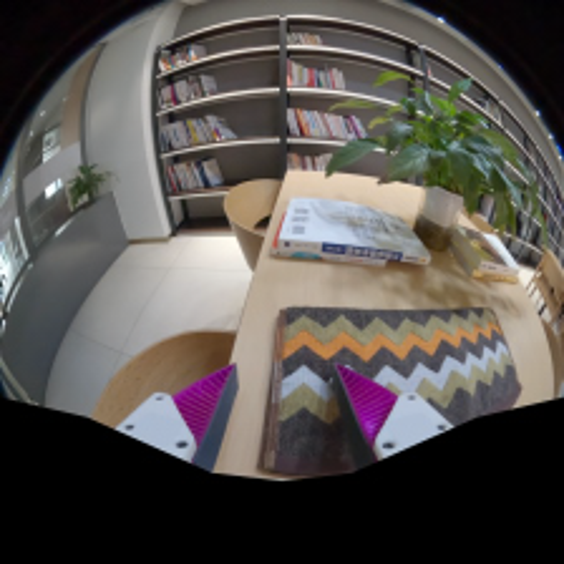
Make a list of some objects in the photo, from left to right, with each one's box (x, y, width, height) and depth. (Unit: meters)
wooden chair: [91, 332, 143, 96], 0.277 m
white paperback book: [201, 159, 23, 27], 1.596 m
wooden chair: [224, 179, 58, 90], 0.740 m
zigzag patterned cloth: [262, 307, 259, 169], 0.181 m
white paperback book: [272, 199, 159, 65], 0.352 m

